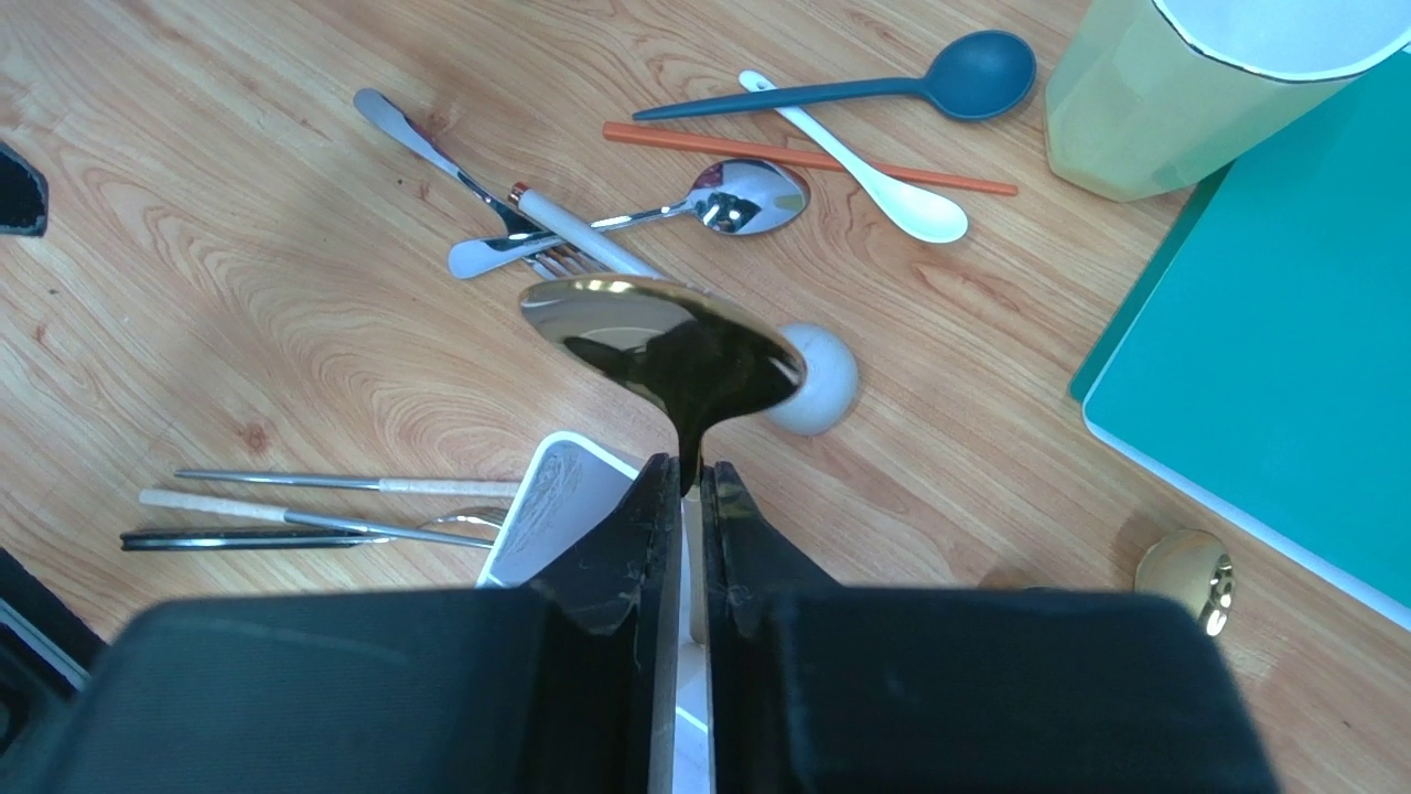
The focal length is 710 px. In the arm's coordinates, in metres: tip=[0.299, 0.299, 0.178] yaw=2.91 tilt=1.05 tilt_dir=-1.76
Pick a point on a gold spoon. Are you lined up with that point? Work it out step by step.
Gold spoon: at (678, 345)
Going straight down, the gripper lands at: (732, 498)
Error right in the picture: about 0.002 m
Error up in the picture: about 0.019 m
Picture right, in the arm's axes = (cos(yaw), sin(yaw)) = (cos(2.91), sin(2.91)) = (-0.973, 0.230)
Picture up, in the arm's axes = (-sin(yaw), cos(yaw)) = (-0.230, -0.973)
Move = error right * picture right + error up * picture up = 0.002 * (-0.973, 0.230) + 0.019 * (-0.230, -0.973) = (-0.006, -0.018) m
Target = tip + move = (0.299, 0.299) + (-0.006, -0.018) = (0.293, 0.281) m
Distance to move = sqrt((-0.006)^2 + (-0.018)^2) = 0.019 m
Lined up (within 0.02 m)? 0.019 < 0.02, so yes
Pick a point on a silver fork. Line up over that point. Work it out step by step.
Silver fork: at (369, 100)
Going straight down, the gripper lands at: (732, 498)
Error right in the picture: about -0.176 m
Error up in the picture: about 0.196 m
Picture right, in the arm's axes = (cos(yaw), sin(yaw)) = (cos(2.91), sin(2.91)) = (-0.973, 0.230)
Picture up, in the arm's axes = (-sin(yaw), cos(yaw)) = (-0.230, -0.973)
Move = error right * picture right + error up * picture up = -0.176 * (-0.973, 0.230) + 0.196 * (-0.230, -0.973) = (0.126, -0.231) m
Target = tip + move = (0.299, 0.299) + (0.126, -0.231) = (0.425, 0.068) m
Distance to move = sqrt(0.126^2 + (-0.231)^2) = 0.263 m
Lined up before moving (within 0.02 m)? 0.263 >= 0.02, so no
